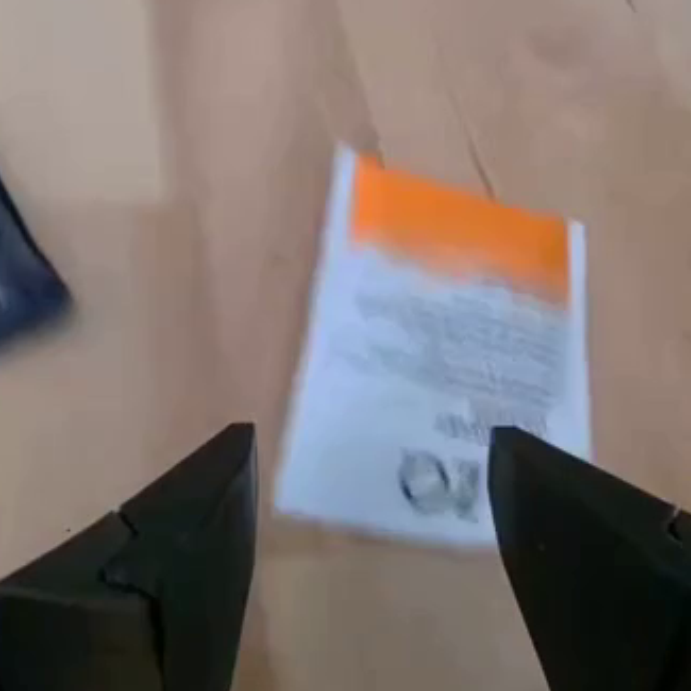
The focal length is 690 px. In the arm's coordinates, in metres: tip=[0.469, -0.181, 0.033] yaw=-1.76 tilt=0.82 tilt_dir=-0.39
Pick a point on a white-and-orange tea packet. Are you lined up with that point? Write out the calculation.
White-and-orange tea packet: at (447, 358)
Where the gripper would land if lowered straight down: (334, 504)
Offset right in the image ≈ 0.024 m
Offset up in the image ≈ 0.032 m
Image right, in the arm's axes = (cos(yaw), sin(yaw)) = (cos(-1.76), sin(-1.76)) = (-0.188, -0.982)
Image up, in the arm's axes = (-sin(yaw), cos(yaw)) = (0.982, -0.188)
Move = offset right × image right + offset up × image up = 0.024 × (-0.188, -0.982) + 0.032 × (0.982, -0.188) = (0.027, -0.030) m
New position = tip + move = (0.469, -0.181) + (0.027, -0.030) = (0.496, -0.211) m
Distance to move = √(0.027² + (-0.030)²) = 0.040 m
Lined up (within 0.02 m)? 0.040 ≥ 0.02, so no
